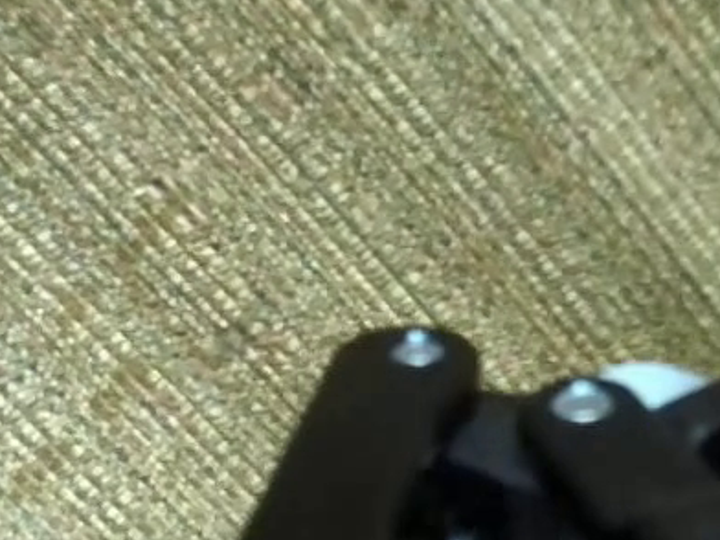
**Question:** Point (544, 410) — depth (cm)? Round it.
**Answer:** Approximately 12 centimeters

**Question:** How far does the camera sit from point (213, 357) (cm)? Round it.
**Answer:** Approximately 26 centimeters

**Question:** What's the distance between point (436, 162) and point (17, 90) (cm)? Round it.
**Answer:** Approximately 7 centimeters

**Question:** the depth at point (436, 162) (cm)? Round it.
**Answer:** Approximately 24 centimeters

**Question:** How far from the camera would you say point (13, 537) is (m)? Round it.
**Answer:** Approximately 0.28 meters

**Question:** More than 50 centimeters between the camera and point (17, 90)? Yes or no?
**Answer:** No

